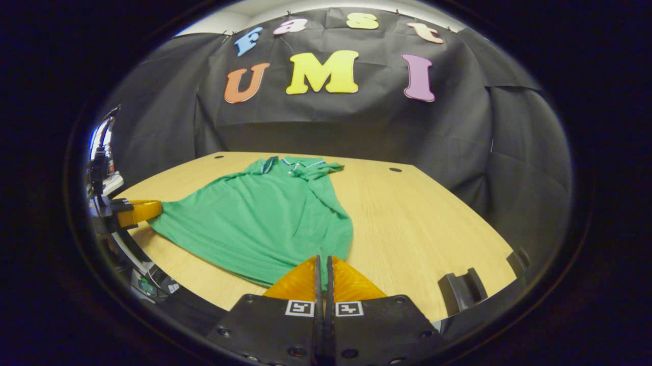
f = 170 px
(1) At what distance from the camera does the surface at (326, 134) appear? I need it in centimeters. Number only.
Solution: 72.0
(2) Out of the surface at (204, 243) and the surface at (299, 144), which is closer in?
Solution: surface at (204, 243)
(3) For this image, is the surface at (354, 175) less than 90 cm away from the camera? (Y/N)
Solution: Y
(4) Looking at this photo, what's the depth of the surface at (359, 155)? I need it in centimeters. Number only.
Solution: 76.3
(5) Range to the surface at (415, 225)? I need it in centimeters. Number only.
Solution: 27.1
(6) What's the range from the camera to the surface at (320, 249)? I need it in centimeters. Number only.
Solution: 21.3
